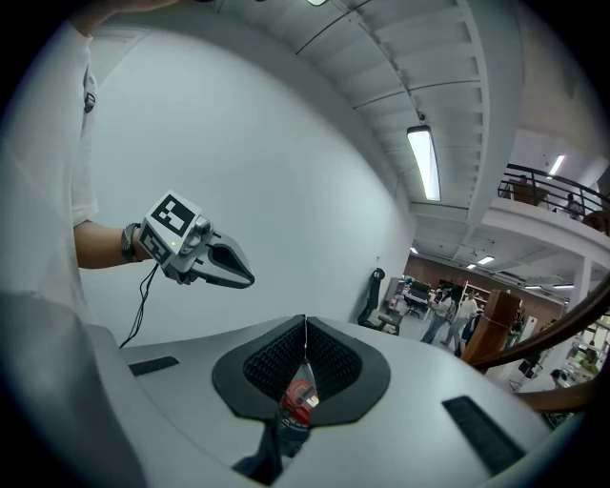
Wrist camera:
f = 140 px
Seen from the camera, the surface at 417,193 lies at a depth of 2053mm.
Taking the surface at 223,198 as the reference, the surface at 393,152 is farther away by 774mm.
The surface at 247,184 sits 721mm from the camera.
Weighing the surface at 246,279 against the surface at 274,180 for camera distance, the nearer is the surface at 246,279.
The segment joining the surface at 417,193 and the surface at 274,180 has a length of 2509mm.
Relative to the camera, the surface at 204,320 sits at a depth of 716mm.
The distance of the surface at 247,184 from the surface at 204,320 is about 849mm.
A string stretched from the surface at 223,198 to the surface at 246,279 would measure 619mm.
